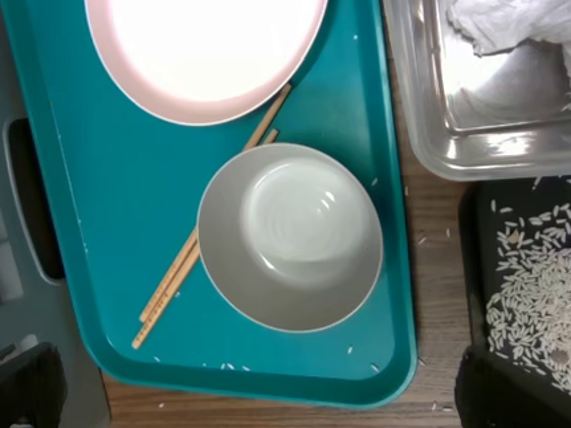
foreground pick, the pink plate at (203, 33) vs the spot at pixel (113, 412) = The pink plate at (203, 33)
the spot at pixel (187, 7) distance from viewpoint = 30 cm
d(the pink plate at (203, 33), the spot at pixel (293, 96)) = 8 cm
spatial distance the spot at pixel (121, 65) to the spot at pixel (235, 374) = 26 cm
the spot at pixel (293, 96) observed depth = 29 cm
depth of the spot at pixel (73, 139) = 37 cm
